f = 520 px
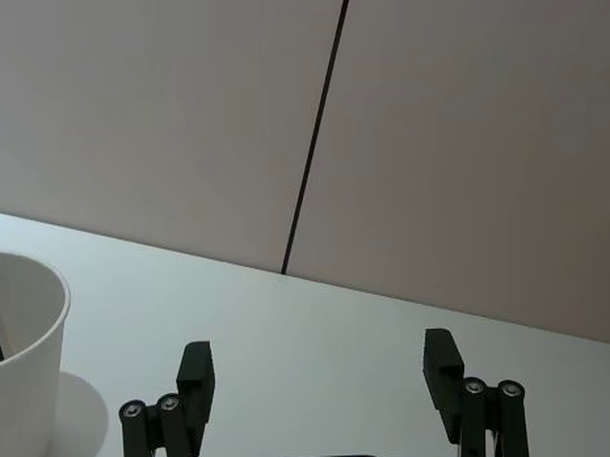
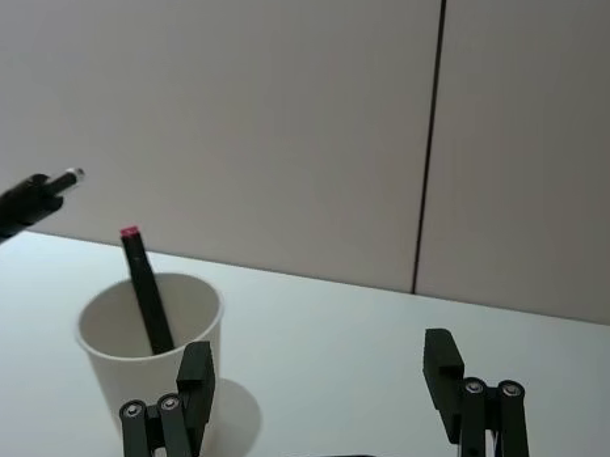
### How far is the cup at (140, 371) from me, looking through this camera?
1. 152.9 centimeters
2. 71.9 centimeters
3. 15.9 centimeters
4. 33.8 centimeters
4.

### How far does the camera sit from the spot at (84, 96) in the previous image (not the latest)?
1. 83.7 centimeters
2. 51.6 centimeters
2.

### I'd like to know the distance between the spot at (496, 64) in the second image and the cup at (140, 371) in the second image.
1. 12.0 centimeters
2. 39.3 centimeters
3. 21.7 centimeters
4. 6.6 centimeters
2.

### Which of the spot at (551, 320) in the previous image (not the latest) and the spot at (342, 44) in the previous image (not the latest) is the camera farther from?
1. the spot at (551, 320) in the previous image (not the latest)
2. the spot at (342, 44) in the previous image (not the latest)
1.

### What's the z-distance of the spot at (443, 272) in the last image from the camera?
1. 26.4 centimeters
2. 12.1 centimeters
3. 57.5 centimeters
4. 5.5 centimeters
3.

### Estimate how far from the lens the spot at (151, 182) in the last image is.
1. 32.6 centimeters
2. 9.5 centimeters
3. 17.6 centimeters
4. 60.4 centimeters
4.

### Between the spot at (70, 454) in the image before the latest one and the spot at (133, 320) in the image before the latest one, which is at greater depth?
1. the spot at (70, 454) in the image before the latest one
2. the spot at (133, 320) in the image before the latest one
2.

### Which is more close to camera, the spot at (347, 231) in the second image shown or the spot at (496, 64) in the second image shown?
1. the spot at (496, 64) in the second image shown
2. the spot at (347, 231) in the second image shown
1.

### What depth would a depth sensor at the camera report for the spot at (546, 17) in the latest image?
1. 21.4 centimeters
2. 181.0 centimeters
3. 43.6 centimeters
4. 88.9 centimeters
3.

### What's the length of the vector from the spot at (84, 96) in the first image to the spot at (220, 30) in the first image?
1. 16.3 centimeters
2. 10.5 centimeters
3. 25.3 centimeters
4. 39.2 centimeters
1.

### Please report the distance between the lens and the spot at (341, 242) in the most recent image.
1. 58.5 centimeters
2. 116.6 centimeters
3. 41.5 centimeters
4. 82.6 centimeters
1.

